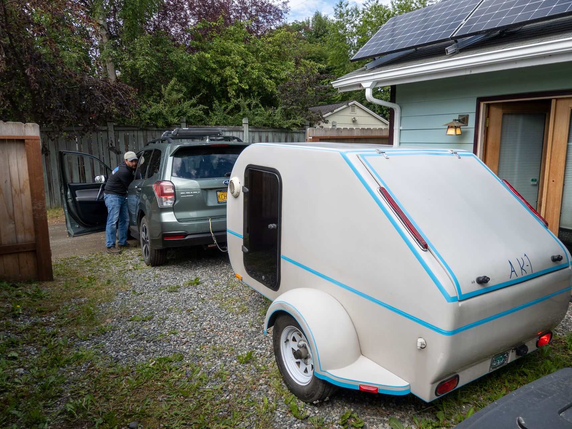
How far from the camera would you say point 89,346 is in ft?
13.4

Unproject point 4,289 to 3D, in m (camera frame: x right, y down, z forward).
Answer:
(-3.65, 0.98, 5.34)

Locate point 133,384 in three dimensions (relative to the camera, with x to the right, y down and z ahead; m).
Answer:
(-1.28, 1.43, 3.43)

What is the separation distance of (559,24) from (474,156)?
289cm

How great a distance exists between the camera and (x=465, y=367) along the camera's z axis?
255 centimetres

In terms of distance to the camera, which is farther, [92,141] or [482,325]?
[92,141]

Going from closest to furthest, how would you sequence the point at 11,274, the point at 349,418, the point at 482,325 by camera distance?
1. the point at 482,325
2. the point at 349,418
3. the point at 11,274

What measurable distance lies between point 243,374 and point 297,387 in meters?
0.61

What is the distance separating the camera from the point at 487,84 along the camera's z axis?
5623mm

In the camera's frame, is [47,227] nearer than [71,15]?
Yes

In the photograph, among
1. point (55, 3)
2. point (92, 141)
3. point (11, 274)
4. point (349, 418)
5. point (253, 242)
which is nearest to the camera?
point (349, 418)

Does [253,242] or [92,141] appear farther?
[92,141]

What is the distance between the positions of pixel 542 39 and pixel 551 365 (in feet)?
11.7

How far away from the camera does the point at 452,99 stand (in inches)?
243

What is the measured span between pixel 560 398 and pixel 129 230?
770cm

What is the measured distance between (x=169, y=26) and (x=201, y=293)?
15807 mm

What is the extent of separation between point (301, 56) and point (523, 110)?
1680cm

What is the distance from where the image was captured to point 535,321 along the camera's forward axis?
2.83 m

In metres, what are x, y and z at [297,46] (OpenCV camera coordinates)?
(0.68, -10.15, 24.37)

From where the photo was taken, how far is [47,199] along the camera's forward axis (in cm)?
1124

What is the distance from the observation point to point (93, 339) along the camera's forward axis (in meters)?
4.26

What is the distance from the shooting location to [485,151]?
19.5 feet

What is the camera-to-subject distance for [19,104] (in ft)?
33.1
